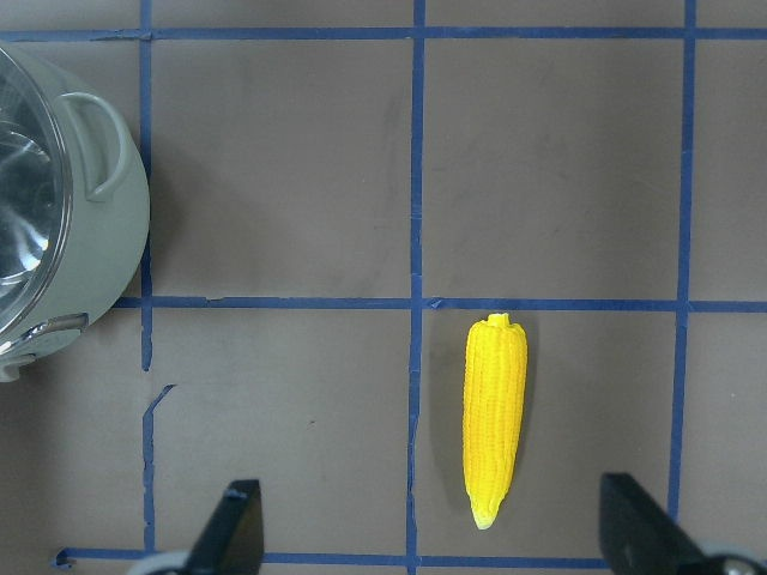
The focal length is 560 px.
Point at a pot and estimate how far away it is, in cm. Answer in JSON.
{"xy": [73, 179], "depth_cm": 36.6}
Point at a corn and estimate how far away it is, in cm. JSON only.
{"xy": [496, 344], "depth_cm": 45.7}
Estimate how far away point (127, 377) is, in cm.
50.9
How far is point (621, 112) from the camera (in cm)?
48.6
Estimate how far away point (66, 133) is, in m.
0.37
